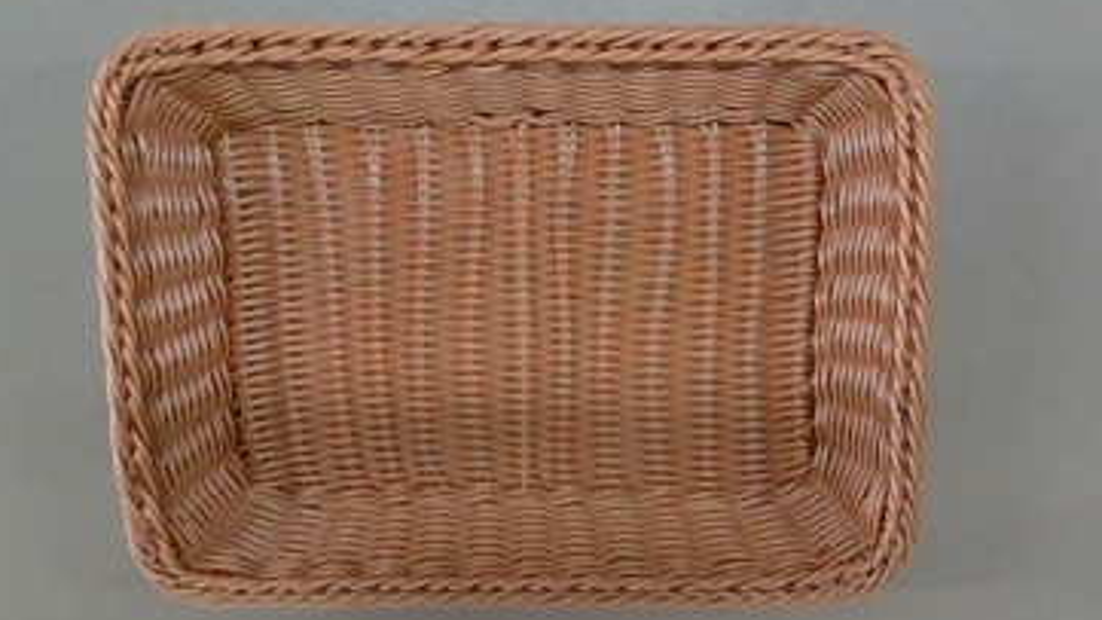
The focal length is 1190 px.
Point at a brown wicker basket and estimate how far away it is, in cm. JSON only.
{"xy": [511, 47], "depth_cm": 46.9}
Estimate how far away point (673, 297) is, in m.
0.55
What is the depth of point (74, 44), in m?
0.52
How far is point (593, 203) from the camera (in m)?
0.54
